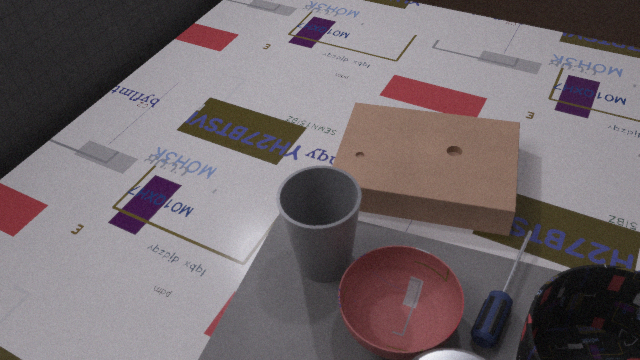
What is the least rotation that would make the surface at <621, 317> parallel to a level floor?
85°

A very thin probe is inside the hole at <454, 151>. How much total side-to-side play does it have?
1.6 cm

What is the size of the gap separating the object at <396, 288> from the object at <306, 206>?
1.3 cm

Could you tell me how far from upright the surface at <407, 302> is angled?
88°

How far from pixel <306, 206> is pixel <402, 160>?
12.5 cm

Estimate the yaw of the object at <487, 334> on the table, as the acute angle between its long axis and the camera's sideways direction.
59°

